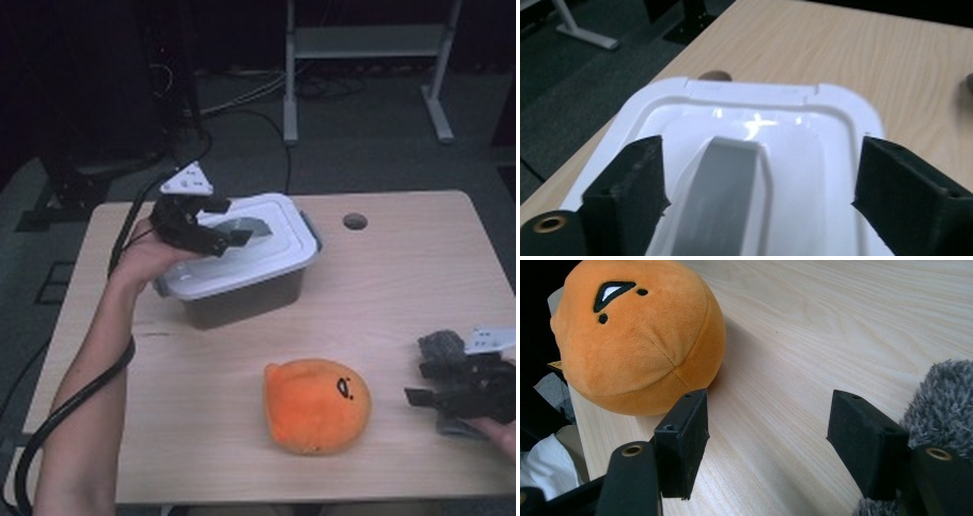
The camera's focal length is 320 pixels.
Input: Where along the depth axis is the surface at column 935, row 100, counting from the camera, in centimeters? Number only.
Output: 38.3
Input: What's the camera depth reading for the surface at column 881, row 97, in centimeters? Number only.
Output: 39.3
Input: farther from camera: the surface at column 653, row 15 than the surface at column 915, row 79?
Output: Yes.
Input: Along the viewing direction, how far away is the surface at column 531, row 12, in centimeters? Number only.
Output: 196.3
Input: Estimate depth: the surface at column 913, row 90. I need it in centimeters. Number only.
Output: 39.7
